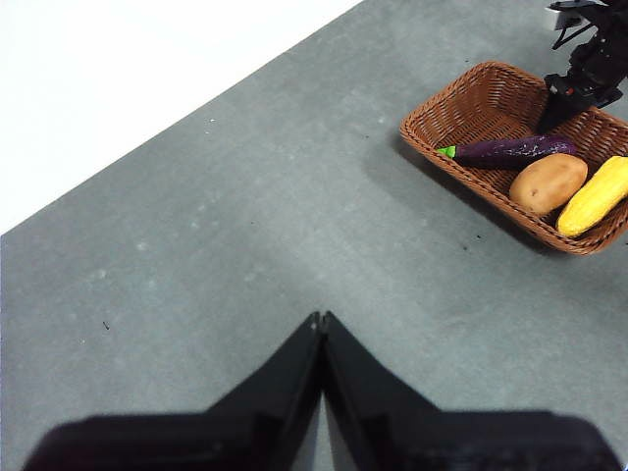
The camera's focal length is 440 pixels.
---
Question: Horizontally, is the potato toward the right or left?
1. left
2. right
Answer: 2. right

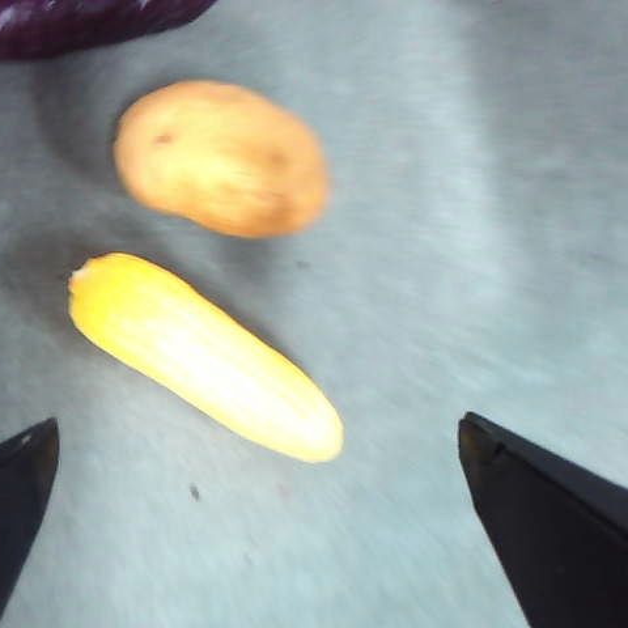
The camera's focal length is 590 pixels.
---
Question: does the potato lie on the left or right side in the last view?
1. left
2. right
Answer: 1. left

